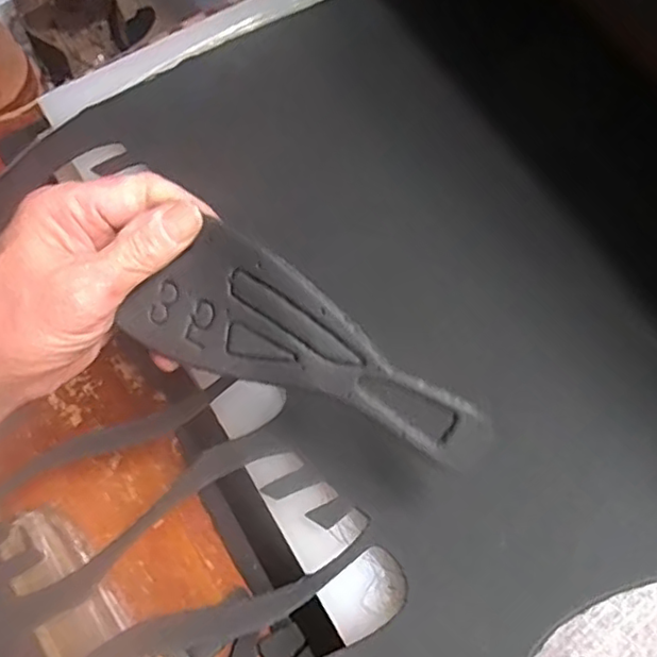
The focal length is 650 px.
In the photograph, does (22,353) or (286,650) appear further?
(286,650)

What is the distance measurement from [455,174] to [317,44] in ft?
0.424

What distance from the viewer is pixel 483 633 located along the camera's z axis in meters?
0.296

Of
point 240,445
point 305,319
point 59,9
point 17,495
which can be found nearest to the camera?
point 305,319

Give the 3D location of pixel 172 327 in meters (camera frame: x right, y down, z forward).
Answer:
(-0.068, 0.000, 0.282)

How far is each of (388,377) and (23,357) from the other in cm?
14.9

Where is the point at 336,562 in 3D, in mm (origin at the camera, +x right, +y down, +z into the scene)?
(4, 113, 310)

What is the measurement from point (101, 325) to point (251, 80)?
232 mm

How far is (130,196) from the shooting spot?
28.0cm

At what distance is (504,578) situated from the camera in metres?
0.307

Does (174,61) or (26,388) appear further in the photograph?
(174,61)

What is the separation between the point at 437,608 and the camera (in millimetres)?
298

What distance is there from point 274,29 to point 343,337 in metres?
0.269

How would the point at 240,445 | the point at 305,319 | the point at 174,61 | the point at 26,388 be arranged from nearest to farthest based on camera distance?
the point at 305,319, the point at 26,388, the point at 240,445, the point at 174,61

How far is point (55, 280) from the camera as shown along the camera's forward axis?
262mm

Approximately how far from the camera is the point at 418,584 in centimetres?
30.4

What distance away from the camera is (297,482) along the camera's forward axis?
12.89 inches

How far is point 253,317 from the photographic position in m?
0.270

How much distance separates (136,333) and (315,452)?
10.8 centimetres

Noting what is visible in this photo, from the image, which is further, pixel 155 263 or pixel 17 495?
pixel 17 495

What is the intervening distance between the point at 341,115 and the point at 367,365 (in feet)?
0.808

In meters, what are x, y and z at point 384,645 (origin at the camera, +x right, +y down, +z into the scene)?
(0.025, 0.143, 0.290)

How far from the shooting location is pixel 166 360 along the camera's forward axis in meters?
0.290
